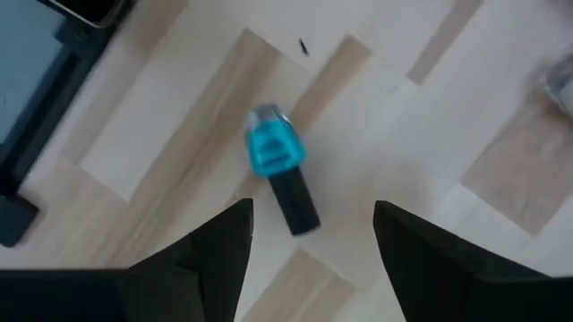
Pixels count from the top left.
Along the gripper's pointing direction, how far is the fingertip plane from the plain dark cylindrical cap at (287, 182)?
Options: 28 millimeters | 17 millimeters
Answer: 28 millimeters
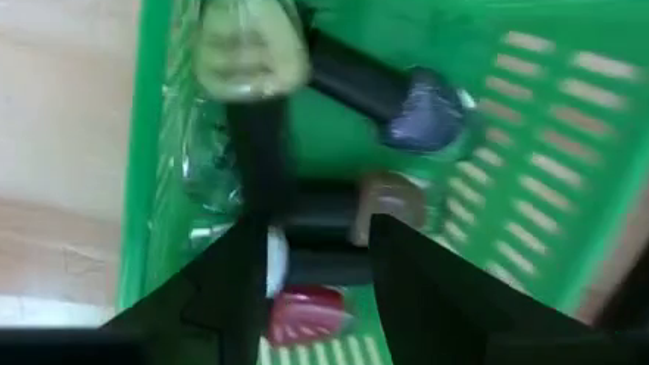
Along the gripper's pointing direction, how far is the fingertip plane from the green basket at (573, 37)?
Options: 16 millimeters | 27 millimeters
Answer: 27 millimeters
